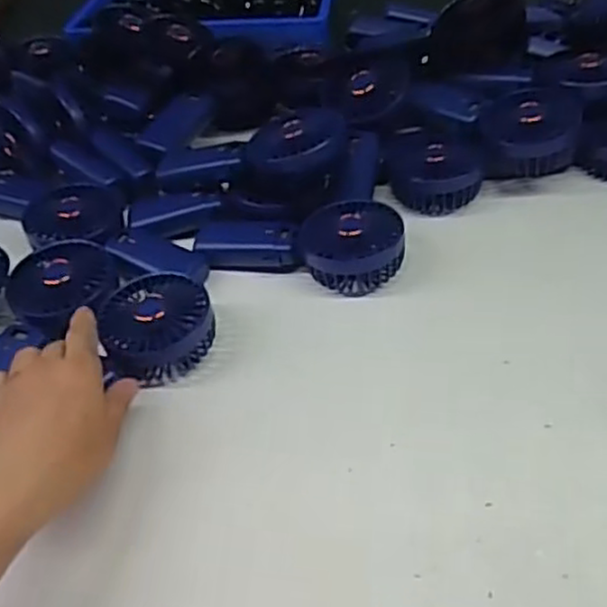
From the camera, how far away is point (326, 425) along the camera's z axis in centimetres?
50.7

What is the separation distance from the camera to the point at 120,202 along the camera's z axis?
2.327ft

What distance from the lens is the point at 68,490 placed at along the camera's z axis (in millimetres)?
419

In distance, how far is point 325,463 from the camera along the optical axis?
484mm

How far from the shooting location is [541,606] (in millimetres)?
402

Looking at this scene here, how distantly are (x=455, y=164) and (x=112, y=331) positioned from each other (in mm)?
352

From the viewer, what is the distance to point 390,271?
1.987ft

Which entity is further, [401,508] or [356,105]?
[356,105]

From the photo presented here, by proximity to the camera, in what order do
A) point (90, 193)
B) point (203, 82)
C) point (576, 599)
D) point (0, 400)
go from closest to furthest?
point (576, 599)
point (0, 400)
point (90, 193)
point (203, 82)

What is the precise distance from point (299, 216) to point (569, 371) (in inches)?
10.12

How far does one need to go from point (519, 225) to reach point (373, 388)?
24.7 centimetres

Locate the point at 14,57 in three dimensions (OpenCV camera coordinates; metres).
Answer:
(-0.378, -0.322, 0.944)

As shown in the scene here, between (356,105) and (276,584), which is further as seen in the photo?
(356,105)

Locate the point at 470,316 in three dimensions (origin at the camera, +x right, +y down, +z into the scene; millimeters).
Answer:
(136, 10, 582)

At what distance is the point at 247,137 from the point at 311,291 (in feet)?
0.521

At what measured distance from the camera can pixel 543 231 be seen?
2.175 feet

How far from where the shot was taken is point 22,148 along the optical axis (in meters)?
0.764

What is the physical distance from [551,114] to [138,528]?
50.2cm

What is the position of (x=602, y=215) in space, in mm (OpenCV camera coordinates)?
(282, -83, 674)

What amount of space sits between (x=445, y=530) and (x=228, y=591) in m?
0.136

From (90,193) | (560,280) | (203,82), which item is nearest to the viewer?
(560,280)

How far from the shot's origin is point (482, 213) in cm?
69.1

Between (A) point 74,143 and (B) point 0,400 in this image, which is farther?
(A) point 74,143
